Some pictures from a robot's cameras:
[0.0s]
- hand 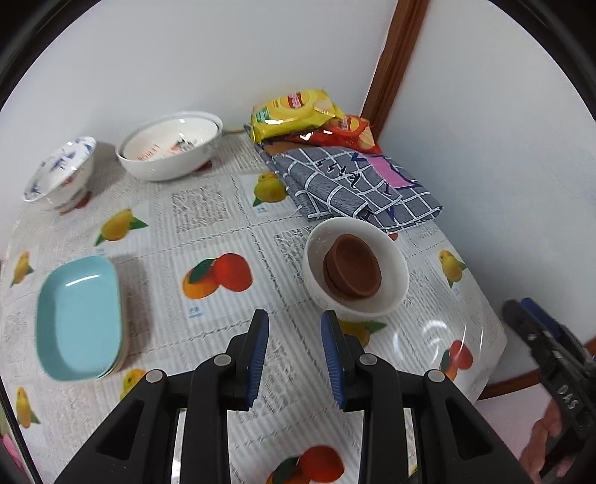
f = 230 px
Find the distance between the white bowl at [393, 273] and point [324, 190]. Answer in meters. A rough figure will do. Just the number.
0.14

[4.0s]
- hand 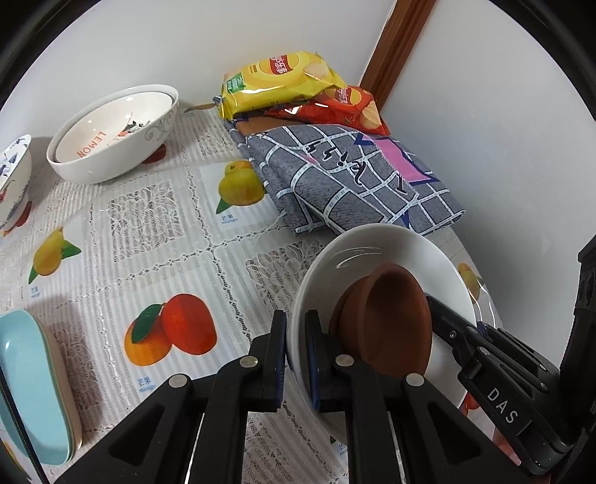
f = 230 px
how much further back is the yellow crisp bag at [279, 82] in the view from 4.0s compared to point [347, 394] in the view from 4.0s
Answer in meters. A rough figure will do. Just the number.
0.18

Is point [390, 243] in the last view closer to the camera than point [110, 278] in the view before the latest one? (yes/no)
Yes

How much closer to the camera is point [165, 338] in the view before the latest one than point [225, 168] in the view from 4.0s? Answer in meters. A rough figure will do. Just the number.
0.04

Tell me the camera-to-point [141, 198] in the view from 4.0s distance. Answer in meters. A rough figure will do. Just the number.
0.20

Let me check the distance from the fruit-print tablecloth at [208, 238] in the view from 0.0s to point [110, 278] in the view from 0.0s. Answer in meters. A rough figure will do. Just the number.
0.14

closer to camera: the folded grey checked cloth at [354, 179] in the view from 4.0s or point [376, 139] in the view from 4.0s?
folded grey checked cloth at [354, 179] in the view from 4.0s

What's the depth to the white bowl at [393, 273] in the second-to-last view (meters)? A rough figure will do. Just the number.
0.25

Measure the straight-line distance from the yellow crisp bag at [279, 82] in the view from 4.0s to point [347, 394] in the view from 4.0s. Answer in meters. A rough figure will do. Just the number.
0.35

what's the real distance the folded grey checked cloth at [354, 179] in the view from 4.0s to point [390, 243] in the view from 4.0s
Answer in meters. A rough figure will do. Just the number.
0.15

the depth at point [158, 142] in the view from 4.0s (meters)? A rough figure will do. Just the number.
0.20

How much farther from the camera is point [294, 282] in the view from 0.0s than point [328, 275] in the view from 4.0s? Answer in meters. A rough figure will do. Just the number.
0.16

